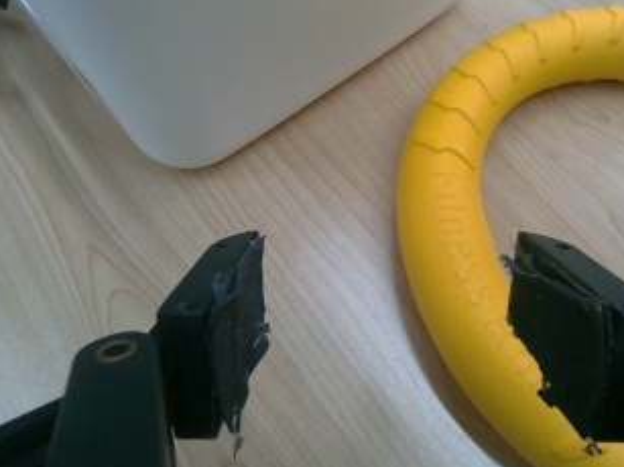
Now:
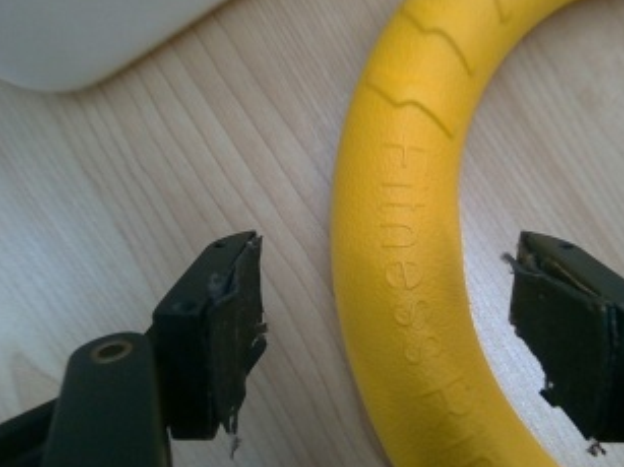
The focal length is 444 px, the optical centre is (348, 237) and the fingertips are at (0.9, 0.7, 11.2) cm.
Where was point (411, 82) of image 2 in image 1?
[444, 138]
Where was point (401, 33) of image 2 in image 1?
[431, 112]
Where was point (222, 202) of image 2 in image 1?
[311, 237]
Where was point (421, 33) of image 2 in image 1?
[445, 111]
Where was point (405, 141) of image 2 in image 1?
[446, 170]
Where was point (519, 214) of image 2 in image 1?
[522, 229]
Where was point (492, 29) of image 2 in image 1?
[487, 108]
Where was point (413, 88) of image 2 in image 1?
[446, 141]
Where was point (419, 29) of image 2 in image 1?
[443, 109]
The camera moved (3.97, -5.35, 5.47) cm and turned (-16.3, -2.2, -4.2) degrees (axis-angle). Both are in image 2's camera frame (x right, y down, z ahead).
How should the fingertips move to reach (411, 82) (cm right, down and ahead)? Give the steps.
Match in image 1: (444, 138)
Lens distortion: small
Without the rotation = (444, 138) rotated by (16.3, 2.2, 4.2) degrees = (487, 0)
Shift in y = 0 - 82 = -82 px
Pixels from centre = 0 - 237 = -237 px
Depth = (focal length · move down - pixels from centre · move ahead) / shift = (444 · (-5.35) - (-237) · 5.47) / (-82) = (-2375.4 - (-1296.39)) / (-82) = -1079.01 / (-82) = 13.2 cm
Right of the camera = (x - centre x) · depth / focal length = (411 - 348) · 13.2 / 444 = 1.9 cm
Down from the camera = (y - centre y) · depth / focal length = (82 - 237) · 13.2 / 444 = -4.6 cm
Offset = (right, down, depth) - fingertips = (1.9, -4.6, 13.2) - (0.9, 0.7, 11.2) = (1.0, -5.3, 2.0) cm
If I closed now, would that point be between the fingertips? no
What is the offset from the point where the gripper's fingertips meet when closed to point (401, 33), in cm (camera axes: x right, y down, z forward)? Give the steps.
Match in image 1: (431, 112)
Lens distortion: small
Without the rotation = (431, 112) rotated by (16.3, 2.2, 4.2) degrees = (477, -34)
Shift in x = 477 - 401 = 76 px
Pixels from centre = 477 - 348 = 129 px
Depth = (focal length · move right - pixels from centre · move ahead) / shift = (444 · 3.97 - 129 · 5.47) / 76 = (1762.68 - 705.63) / 76 = 1057.05 / 76 = 13.9 cm
Right of the camera = (x - centre x) · depth / focal length = (401 - 348) · 13.9 / 444 = 1.7 cm
Down from the camera = (y - centre y) · depth / focal length = (33 - 237) · 13.9 / 444 = -6.4 cm
Offset = (right, down, depth) - fingertips = (1.7, -6.4, 13.9) - (0.9, 0.7, 11.2) = (0.8, -7.1, 2.7) cm
If I closed now, would that point be between the fingertips? no
